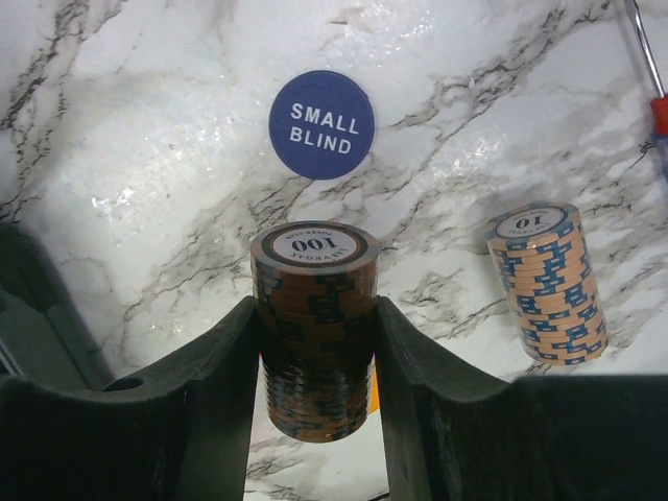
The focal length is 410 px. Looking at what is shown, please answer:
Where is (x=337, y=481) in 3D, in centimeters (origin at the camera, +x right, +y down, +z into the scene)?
(0.0, 15.3, 27.3)

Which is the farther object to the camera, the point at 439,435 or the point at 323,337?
the point at 323,337

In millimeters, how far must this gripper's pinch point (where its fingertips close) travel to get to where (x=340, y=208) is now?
68

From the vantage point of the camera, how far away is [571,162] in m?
0.19

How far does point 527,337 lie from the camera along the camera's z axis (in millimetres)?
195

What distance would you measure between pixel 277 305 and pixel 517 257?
0.355 ft

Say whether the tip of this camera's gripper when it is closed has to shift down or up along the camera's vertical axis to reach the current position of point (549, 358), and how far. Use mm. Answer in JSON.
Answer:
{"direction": "down", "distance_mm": 30}

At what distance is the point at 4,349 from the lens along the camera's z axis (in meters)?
0.17

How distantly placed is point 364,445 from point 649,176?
21.8 centimetres

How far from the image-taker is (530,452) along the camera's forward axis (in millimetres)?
39

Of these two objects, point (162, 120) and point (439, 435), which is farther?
point (162, 120)

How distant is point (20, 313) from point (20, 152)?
7.6 centimetres

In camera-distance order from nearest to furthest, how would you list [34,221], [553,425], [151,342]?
1. [553,425]
2. [34,221]
3. [151,342]

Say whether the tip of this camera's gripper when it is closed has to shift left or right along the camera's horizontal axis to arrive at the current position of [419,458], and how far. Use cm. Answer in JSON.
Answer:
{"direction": "right", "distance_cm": 2.1}

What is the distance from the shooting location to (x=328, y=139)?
0.19 meters

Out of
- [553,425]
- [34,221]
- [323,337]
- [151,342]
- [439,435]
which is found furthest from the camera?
[151,342]

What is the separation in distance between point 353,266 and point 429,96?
10.3 centimetres

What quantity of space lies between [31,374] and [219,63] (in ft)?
0.54

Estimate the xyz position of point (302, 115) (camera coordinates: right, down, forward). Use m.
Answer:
(-0.016, -0.062, 0.184)

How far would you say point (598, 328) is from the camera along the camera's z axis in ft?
0.60

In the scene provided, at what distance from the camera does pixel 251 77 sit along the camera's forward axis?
7.07 inches

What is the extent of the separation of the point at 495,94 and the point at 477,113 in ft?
0.04

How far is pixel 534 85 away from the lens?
0.589ft

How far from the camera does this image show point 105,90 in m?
0.18

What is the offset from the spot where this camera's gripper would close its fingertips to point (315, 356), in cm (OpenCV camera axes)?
(-0.1, 1.2, -2.4)

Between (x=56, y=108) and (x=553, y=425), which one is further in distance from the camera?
(x=56, y=108)

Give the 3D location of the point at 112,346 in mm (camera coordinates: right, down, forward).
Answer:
(-129, 53, 233)
